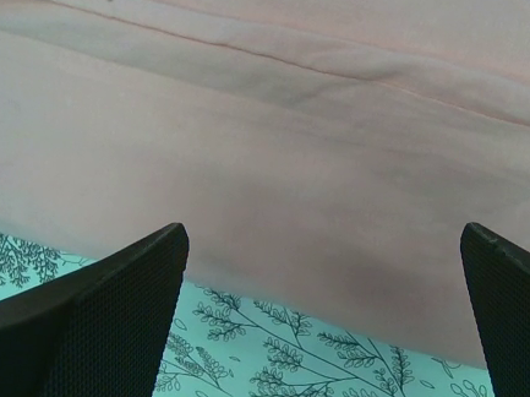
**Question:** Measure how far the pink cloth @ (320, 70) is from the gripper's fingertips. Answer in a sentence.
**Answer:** The pink cloth is 6.5 centimeters away.

